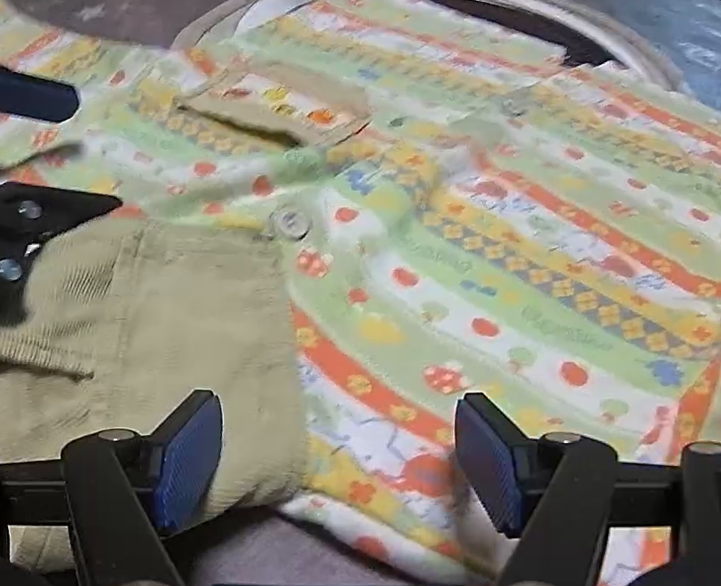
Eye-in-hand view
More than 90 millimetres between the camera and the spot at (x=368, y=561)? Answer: Yep.
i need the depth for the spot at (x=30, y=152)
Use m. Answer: 0.262 metres.
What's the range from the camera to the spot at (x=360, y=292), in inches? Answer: 8.7 inches.
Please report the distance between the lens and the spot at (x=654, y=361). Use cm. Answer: 20.6 centimetres.
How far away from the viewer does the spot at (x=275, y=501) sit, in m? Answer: 0.167 metres.
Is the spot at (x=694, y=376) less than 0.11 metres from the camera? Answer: Nope.
